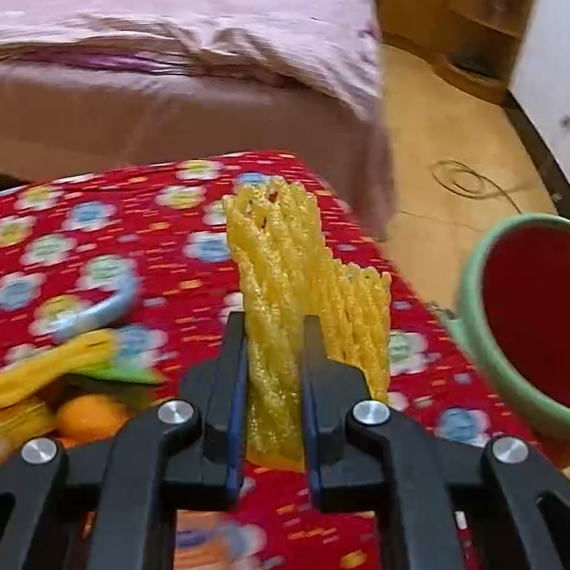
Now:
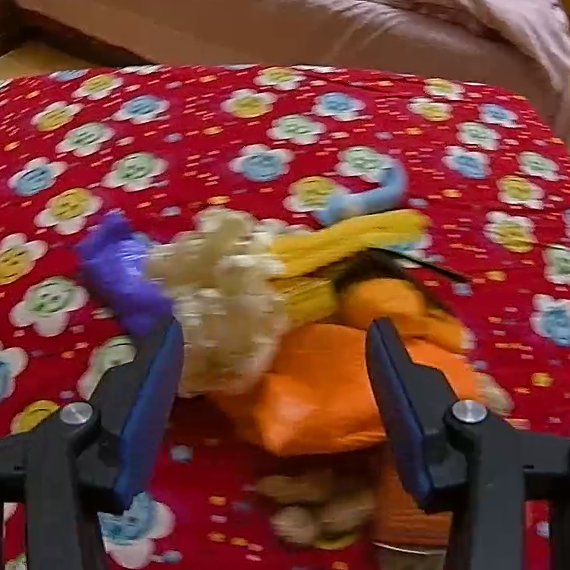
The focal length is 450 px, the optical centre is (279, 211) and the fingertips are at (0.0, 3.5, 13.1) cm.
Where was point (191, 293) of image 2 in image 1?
out of view
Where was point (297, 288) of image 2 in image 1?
[16, 414]
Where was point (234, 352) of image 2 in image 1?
out of view
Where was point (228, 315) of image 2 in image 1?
out of view
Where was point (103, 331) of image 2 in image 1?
out of view
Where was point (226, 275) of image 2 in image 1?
out of view
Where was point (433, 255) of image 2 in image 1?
[168, 352]
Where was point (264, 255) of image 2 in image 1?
out of view
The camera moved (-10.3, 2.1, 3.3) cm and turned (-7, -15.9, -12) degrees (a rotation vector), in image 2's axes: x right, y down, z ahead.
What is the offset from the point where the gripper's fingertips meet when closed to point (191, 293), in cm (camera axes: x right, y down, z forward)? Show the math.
In image 1: out of view, so can't triangulate
Depth ≈ 17.1 cm
Right of the camera ≈ -3.5 cm
Down from the camera ≈ 3.2 cm
Offset = (right, down, depth) - fingertips = (-3.5, 3.2, 17.1) - (0.0, 3.5, 13.1) = (-3.5, -0.3, 4.0) cm
Between the fingers? no
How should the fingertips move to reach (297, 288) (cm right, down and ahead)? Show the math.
In image 1: (16, 414)
Lens distortion: too large to triangulate
Depth ≈ 19.5 cm
Right of the camera = (x - centre x) · depth / focal length = (297 - 279) · 19.5 / 450 = 0.8 cm
Down from the camera = (y - centre y) · depth / focal length = (288 - 211) · 19.5 / 450 = 3.3 cm
Offset = (right, down, depth) - fingertips = (0.8, 3.3, 19.5) - (0.0, 3.5, 13.1) = (0.8, -0.2, 6.4) cm
Between the fingers? no
